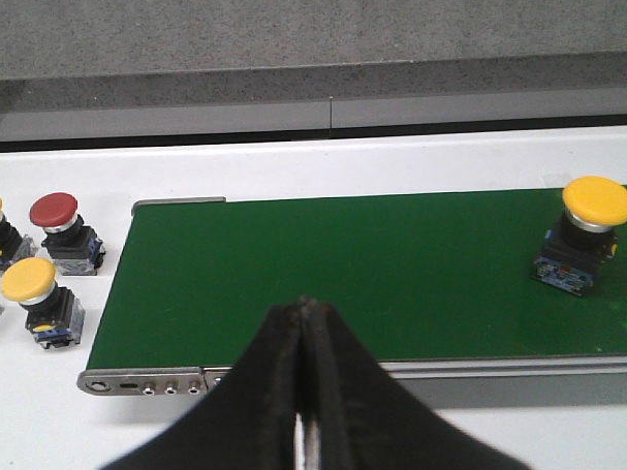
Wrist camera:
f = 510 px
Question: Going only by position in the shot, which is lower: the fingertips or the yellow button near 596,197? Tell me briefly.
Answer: The fingertips are lower in the shot.

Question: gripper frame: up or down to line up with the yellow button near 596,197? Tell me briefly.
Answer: Shift down.

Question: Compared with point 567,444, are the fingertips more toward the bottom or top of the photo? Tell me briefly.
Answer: The fingertips are closer to the top edge than point 567,444.

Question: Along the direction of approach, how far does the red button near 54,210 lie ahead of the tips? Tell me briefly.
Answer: About 30.0 centimeters along the axis.

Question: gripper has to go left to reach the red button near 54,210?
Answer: Yes.

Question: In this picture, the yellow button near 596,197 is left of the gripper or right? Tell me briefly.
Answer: Going by the photo, right.

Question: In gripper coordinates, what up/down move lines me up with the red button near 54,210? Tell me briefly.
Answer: Move the gripper 6.5 centimeters down.

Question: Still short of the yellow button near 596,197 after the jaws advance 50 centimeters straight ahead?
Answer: No.

